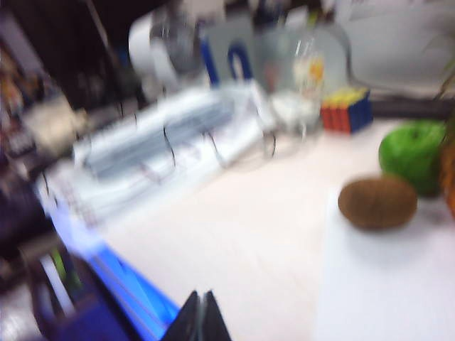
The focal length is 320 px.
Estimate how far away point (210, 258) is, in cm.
35.7
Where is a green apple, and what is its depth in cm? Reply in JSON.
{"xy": [409, 149], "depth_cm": 32.8}
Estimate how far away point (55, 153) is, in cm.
83.5
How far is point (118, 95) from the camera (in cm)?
114.6
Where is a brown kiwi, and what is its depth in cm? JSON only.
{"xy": [373, 202], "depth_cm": 30.5}
